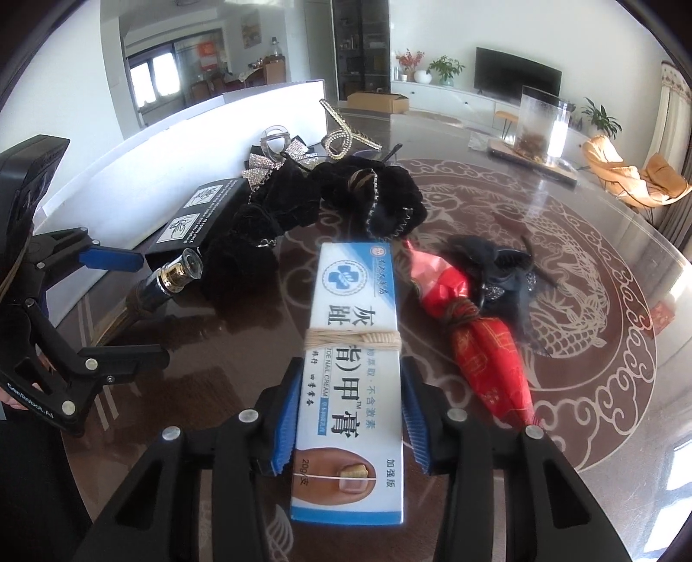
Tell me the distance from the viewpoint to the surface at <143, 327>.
6.0 inches
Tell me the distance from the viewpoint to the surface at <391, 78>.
88.4 inches
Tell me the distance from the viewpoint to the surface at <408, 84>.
85.9 inches
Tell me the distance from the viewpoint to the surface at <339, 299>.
4.9 inches
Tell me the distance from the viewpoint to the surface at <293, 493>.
2.8 inches
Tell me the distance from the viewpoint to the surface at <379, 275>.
5.2 inches
